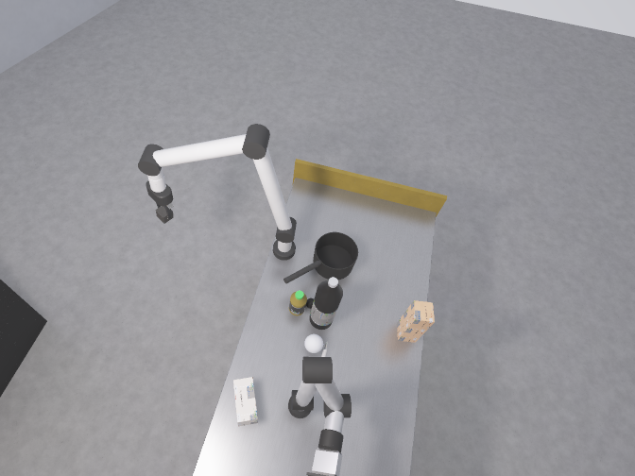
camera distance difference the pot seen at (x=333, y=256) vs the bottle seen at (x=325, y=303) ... 1.2 ft
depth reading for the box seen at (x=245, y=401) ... 4.4 ft
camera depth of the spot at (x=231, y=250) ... 9.1 ft
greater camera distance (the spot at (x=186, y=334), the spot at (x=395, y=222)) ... the spot at (x=186, y=334)
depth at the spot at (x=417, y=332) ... 5.0 ft
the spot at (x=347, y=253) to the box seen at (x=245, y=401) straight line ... 2.4 ft
